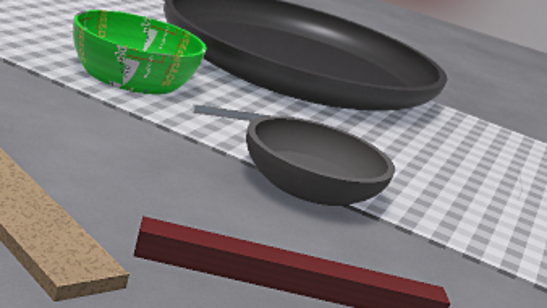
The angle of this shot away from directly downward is 70°.
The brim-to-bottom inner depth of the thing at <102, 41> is 19 millimeters.
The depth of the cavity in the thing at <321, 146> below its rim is 13 millimeters.
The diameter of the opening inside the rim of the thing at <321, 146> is 57 millimeters.
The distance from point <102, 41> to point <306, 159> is 108 millimeters.
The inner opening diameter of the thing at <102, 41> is 62 millimeters.
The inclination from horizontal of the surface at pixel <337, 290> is 90°.
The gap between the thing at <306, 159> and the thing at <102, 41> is 56 millimeters.
